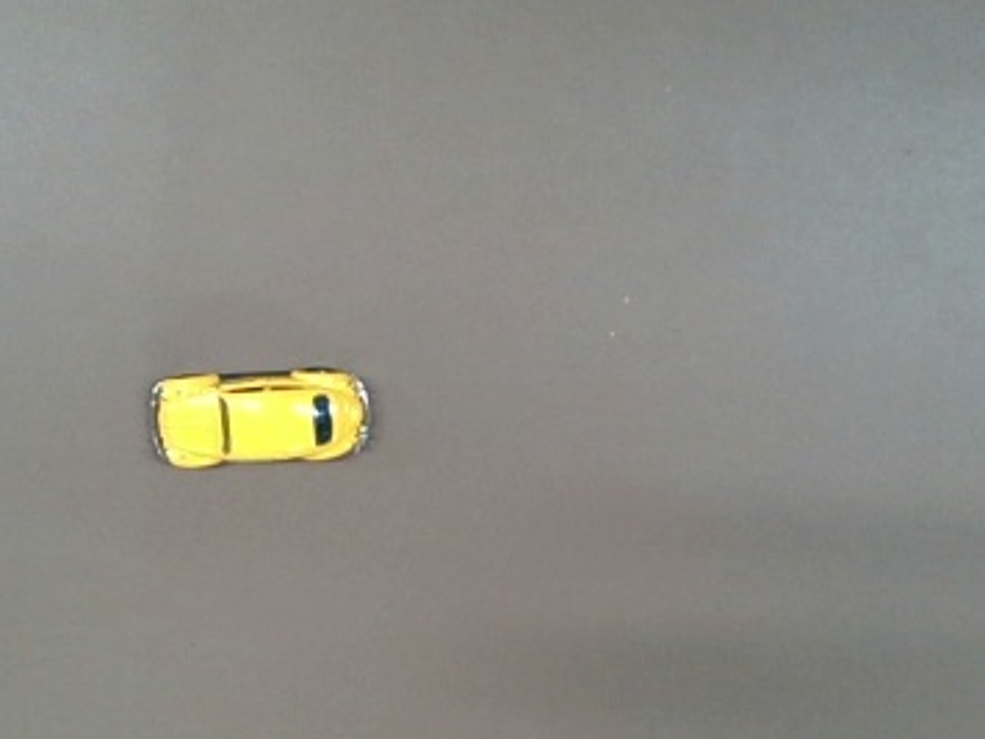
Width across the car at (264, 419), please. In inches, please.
About 1.8 in
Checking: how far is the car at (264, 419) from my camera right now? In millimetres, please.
About 536 mm
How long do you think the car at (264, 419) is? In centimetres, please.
About 11.0 cm
